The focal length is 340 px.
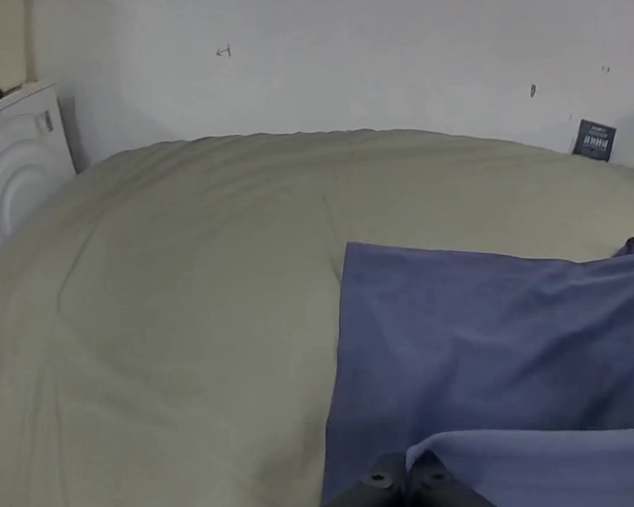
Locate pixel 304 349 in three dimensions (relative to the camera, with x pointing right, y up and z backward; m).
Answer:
(-0.014, -0.091, -0.316)

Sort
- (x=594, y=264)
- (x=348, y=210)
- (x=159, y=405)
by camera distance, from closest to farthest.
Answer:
(x=159, y=405) → (x=594, y=264) → (x=348, y=210)

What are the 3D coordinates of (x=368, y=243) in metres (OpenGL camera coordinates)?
(0.068, 0.014, -0.452)

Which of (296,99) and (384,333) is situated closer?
(384,333)

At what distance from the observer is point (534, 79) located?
86.6 centimetres

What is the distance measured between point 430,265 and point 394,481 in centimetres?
34.7

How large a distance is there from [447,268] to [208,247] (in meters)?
0.33

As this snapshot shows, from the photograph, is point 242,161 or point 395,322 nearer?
point 395,322

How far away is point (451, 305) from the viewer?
33.9cm

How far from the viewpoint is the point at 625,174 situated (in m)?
0.74

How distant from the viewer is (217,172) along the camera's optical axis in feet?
2.38

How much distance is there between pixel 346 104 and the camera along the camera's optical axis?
100.9cm

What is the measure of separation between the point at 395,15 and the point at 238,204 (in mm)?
743

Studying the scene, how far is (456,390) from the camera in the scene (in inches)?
9.93

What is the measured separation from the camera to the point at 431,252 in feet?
1.39

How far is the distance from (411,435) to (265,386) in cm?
13.5

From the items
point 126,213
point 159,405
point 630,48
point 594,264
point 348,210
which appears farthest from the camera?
point 630,48

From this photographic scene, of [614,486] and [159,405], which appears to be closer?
[614,486]

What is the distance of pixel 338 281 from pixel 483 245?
214 mm

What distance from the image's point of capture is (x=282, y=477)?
219 millimetres

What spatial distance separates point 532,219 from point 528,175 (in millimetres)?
246

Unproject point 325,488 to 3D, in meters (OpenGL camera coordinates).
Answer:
(-0.003, -0.168, -0.207)

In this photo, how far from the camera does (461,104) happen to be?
0.96 metres
